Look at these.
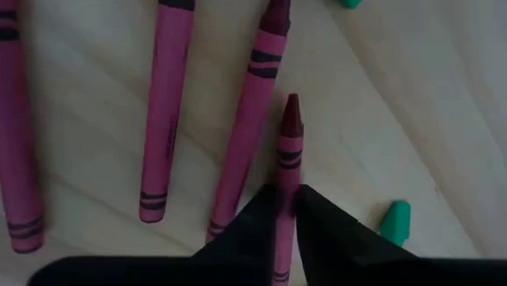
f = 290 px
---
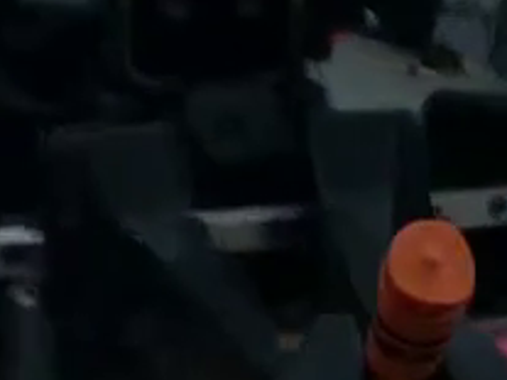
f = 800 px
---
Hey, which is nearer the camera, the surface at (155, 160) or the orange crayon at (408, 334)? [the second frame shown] The orange crayon at (408, 334)
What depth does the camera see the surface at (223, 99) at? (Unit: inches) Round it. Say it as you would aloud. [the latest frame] Eight inches
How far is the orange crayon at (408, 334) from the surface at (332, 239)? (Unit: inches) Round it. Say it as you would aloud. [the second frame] Three inches
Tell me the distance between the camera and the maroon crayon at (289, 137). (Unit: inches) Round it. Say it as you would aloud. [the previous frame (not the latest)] Three inches
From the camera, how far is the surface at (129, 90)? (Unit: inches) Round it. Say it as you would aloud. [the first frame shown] Three inches
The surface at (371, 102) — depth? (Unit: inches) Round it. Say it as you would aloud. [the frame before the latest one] Four inches
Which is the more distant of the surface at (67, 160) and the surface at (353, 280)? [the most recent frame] The surface at (67, 160)
